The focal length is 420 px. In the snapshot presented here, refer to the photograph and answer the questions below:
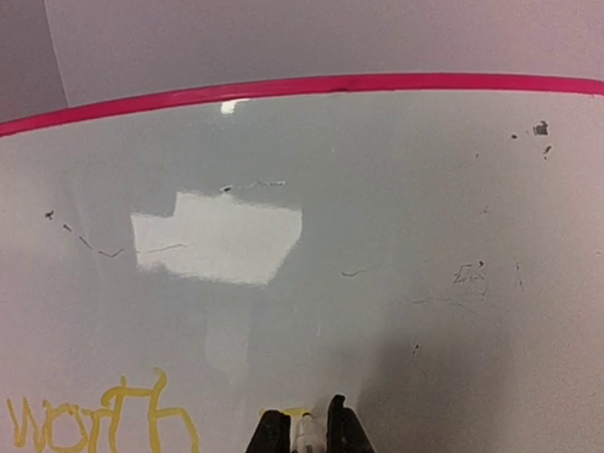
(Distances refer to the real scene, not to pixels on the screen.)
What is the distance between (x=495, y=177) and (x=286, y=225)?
0.244 ft

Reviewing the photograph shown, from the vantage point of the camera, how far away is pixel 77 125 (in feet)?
0.494

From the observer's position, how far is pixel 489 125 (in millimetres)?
134

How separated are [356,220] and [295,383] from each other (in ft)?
0.198

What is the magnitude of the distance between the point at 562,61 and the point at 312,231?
1.366 ft

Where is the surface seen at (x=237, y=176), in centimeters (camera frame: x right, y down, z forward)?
(-2.2, -1.7, 14.4)

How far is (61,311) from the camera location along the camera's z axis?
0.151 metres

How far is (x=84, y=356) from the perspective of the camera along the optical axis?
0.149 metres

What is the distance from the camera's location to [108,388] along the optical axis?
0.485 ft

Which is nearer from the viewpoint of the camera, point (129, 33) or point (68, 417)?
point (68, 417)

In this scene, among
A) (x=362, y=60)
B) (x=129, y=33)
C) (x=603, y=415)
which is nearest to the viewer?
(x=603, y=415)

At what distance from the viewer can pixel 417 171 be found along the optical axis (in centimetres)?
13.7

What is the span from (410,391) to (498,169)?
8.3 cm

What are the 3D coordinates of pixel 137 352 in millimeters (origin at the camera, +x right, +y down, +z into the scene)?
(-62, 48, 147)

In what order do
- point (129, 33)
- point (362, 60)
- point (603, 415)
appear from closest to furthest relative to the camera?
point (603, 415), point (362, 60), point (129, 33)

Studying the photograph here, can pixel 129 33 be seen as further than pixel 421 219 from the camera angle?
Yes

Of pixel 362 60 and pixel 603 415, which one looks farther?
pixel 362 60

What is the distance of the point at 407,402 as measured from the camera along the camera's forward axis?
0.447 feet

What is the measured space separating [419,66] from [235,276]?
41.4cm

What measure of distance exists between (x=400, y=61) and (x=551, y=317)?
0.411 metres

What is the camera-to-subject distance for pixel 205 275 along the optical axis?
0.145 m

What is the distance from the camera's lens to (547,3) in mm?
354

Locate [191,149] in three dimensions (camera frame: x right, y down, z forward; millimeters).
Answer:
(-40, -27, 146)
